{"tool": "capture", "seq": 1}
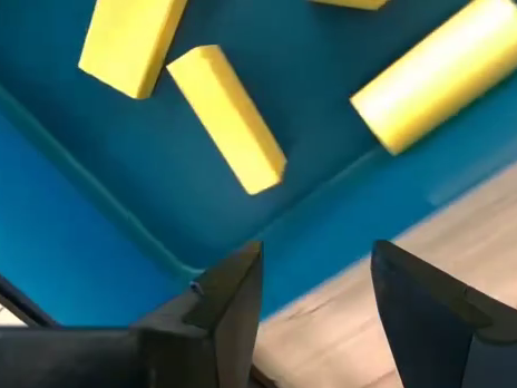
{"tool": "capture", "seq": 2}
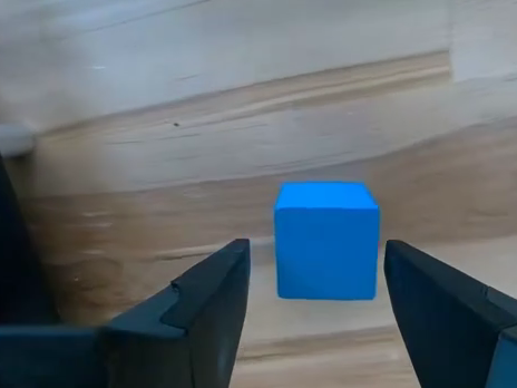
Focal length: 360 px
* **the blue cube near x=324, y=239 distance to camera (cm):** 10.2
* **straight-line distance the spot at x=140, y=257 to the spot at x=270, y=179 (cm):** 6.2
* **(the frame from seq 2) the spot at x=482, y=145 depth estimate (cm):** 11.7
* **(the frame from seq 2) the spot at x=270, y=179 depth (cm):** 13.2
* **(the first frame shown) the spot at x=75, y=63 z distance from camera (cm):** 17.9
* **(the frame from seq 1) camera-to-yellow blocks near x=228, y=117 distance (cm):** 14.1
